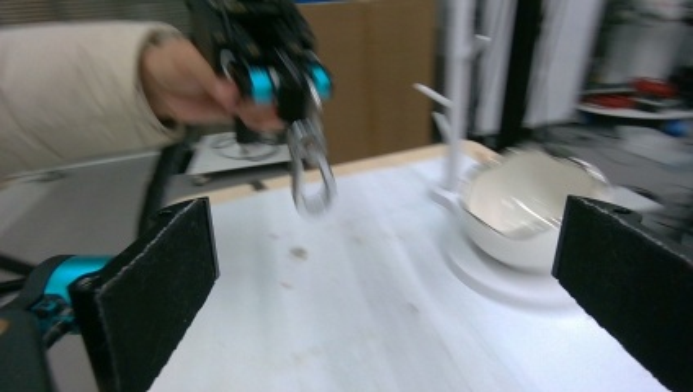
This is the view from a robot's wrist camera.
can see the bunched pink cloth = No
white stand (x, y) = (458, 98)
range pixel (371, 44) to pixel (138, 281) = 181 cm
